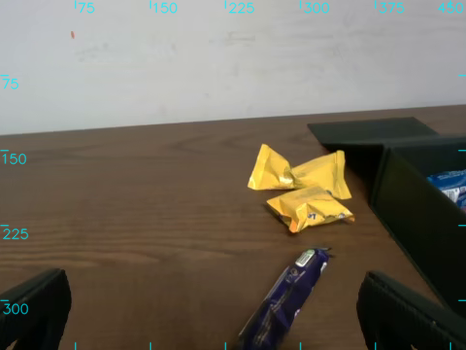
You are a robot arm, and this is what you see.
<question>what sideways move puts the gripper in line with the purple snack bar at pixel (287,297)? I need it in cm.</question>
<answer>right by 6.1 cm</answer>
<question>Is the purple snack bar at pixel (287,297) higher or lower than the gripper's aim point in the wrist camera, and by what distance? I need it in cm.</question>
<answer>down by 12.4 cm</answer>
